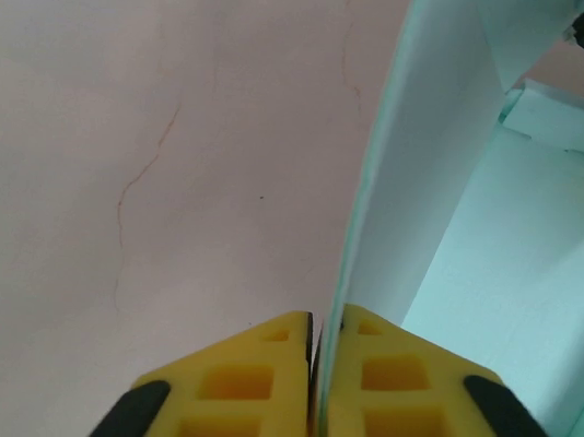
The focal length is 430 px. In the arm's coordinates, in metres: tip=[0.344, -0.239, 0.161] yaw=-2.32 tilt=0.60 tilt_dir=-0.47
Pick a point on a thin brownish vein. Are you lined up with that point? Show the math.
Thin brownish vein: at (161, 141)
Where the gripper would land if lowered straight down: (364, 270)
Offset right in the image ≈ -0.120 m
Offset up in the image ≈ 0.077 m
Image right, in the arm's axes = (cos(yaw), sin(yaw)) = (cos(-2.32), sin(-2.32)) = (-0.681, -0.732)
Image up, in the arm's axes = (-sin(yaw), cos(yaw)) = (0.732, -0.681)
Move = offset right · image right + offset up · image up = -0.120 · (-0.681, -0.732) + 0.077 · (0.732, -0.681) = (0.138, 0.035) m
Goal = tip + move = (0.344, -0.239) + (0.138, 0.035) = (0.482, -0.204) m
Length of the move = √(0.138² + 0.035²) = 0.142 m
Lined up (within 0.02 m)? 0.142 ≥ 0.02, so no
